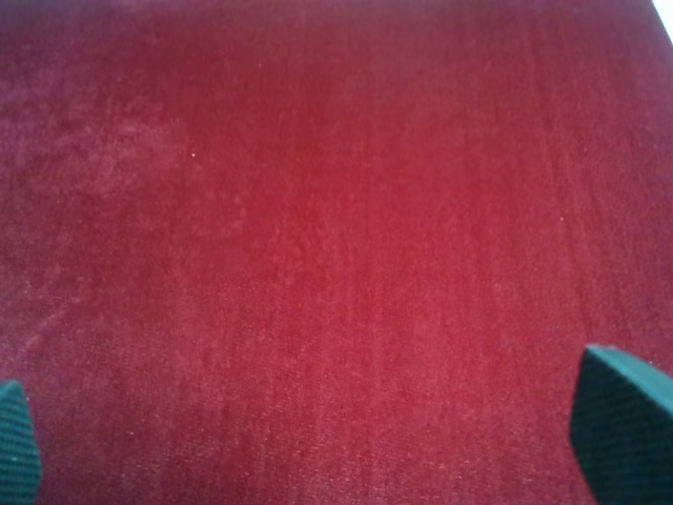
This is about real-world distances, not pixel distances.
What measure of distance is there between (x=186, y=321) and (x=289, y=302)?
0.067 m

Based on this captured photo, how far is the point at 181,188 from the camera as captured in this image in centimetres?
47.8

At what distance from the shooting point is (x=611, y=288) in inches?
17.05

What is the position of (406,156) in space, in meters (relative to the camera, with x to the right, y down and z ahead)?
(0.049, -0.084, 0.496)

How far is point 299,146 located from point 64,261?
189 mm

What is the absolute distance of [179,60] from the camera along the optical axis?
556 millimetres

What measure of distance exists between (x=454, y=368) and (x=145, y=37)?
1.307 ft

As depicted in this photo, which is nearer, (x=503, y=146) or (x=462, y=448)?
(x=462, y=448)

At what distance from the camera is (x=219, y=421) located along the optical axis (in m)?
0.381

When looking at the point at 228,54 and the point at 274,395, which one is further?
the point at 228,54

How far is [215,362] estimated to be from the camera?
1.318 ft

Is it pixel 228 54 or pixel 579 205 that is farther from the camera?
pixel 228 54

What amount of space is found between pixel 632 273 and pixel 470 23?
27.8 centimetres

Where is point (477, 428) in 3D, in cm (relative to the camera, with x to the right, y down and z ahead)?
(7.9, 9.5, 38.0)

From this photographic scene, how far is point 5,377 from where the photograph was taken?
0.396m

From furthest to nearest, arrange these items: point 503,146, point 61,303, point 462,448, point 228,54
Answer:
point 228,54 → point 503,146 → point 61,303 → point 462,448

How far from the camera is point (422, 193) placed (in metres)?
0.476

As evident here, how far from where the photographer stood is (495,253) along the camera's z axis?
1.469 feet

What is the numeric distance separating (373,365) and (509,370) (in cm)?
8.4

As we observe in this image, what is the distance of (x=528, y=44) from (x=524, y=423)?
34.7 cm

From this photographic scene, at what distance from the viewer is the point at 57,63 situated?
552 millimetres

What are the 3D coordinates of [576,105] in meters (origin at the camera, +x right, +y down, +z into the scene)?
(0.189, -0.130, 0.527)

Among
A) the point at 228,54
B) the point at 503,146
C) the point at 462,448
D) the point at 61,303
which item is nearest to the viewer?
the point at 462,448
